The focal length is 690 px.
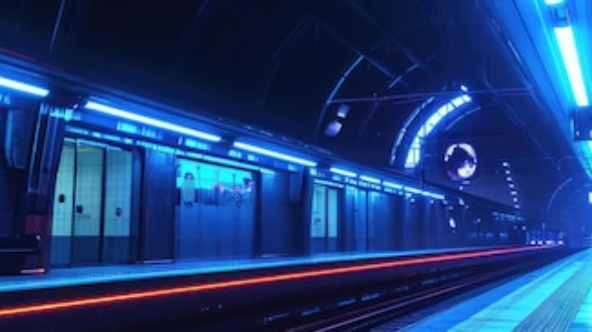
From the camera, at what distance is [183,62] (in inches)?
694

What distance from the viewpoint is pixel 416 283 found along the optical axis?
19562 millimetres

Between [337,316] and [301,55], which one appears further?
[301,55]

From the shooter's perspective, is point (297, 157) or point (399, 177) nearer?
point (297, 157)

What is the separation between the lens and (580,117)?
17378 millimetres

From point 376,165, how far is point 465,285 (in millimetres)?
8759

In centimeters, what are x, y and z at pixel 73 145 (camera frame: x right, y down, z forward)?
(-506, -49, 1608)

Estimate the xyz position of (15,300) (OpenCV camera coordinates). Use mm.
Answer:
(-2667, 1271, 6811)

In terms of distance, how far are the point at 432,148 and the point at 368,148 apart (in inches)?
233

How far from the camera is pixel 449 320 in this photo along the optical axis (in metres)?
9.88

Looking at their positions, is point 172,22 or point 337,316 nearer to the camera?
point 337,316

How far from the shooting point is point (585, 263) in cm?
2681

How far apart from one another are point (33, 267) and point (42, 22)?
4647mm

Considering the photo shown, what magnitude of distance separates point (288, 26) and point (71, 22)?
8132 millimetres

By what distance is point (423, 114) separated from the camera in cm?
3457

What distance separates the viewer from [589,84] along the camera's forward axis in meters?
14.6

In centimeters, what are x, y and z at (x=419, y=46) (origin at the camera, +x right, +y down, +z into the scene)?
(474, -455, 2584)

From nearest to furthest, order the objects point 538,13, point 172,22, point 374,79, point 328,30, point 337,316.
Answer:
1. point 538,13
2. point 337,316
3. point 172,22
4. point 328,30
5. point 374,79

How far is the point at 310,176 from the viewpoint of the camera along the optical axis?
22.8 metres

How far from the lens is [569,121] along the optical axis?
18406 millimetres

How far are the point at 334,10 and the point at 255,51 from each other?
8.71 feet

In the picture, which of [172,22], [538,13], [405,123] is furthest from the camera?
[405,123]

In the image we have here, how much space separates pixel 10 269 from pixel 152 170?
4.48m
